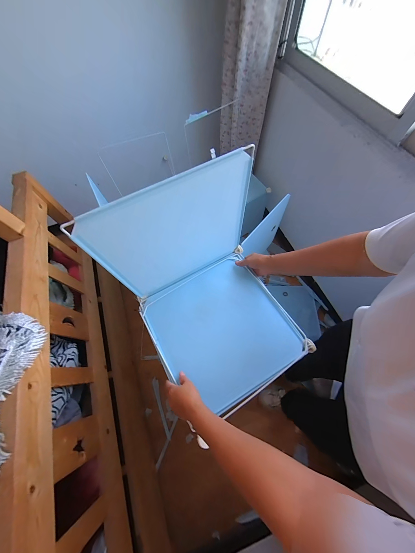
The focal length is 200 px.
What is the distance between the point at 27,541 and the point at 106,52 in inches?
65.25

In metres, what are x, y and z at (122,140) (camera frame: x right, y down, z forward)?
(-0.570, -0.911, 1.313)

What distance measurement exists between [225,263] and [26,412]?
25.64 inches

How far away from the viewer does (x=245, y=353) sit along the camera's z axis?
56.6 cm

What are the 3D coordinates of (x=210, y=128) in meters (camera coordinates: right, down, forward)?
(0.017, -0.870, 1.154)

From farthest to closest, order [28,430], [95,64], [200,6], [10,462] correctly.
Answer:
[95,64]
[200,6]
[28,430]
[10,462]

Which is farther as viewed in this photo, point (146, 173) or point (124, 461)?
point (146, 173)

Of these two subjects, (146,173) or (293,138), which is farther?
(146,173)

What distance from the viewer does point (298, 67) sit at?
0.823 m

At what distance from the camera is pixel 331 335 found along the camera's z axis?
0.662 meters

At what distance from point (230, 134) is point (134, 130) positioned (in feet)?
2.019

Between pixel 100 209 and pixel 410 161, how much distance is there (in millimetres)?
857

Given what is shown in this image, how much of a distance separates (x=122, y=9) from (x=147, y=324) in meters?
1.183

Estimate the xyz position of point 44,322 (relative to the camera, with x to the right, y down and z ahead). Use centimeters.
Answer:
(-52.3, 14.7, 62.9)

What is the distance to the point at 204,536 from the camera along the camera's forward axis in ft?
2.901

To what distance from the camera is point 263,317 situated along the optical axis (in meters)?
0.600

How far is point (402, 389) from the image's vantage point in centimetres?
20.9

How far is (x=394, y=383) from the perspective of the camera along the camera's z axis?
220mm

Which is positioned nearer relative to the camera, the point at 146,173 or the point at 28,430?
the point at 28,430

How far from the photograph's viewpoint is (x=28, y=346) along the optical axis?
51.6 centimetres

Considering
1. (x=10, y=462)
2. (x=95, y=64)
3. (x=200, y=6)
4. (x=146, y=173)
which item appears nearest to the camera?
(x=10, y=462)

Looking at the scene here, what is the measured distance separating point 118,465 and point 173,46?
178.8 centimetres

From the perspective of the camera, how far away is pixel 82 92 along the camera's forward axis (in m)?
1.074
